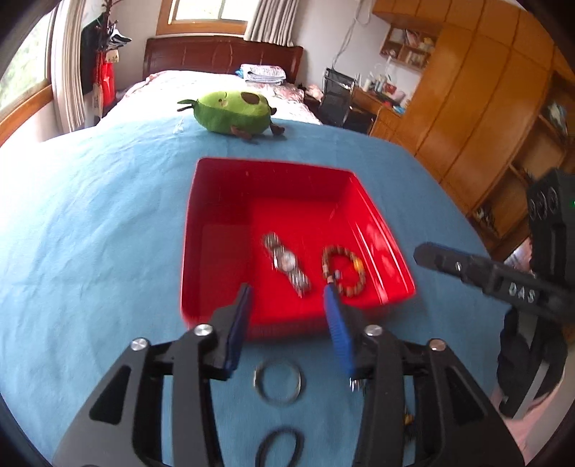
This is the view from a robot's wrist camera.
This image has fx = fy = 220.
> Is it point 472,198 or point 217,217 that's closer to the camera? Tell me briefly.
Closer: point 217,217
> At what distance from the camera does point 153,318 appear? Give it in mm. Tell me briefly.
The camera is 194 mm from point 153,318.
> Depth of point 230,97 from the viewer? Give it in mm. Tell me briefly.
It's roughly 402 mm from the lens.
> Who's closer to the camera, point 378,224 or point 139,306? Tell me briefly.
Looks like point 139,306.
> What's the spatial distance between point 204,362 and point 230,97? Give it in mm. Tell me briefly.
Around 493 mm.
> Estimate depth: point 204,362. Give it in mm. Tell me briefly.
Maybe 64 mm.
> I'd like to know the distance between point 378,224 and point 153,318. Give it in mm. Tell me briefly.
Just about 312 mm.
